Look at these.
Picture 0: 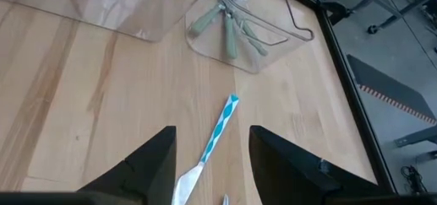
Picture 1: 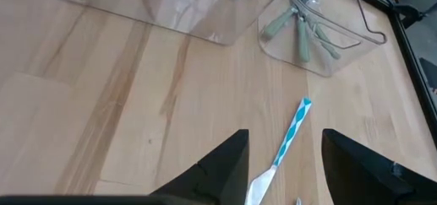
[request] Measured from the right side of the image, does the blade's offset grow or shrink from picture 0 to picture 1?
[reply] Shrink
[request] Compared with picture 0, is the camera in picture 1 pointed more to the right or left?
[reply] Left
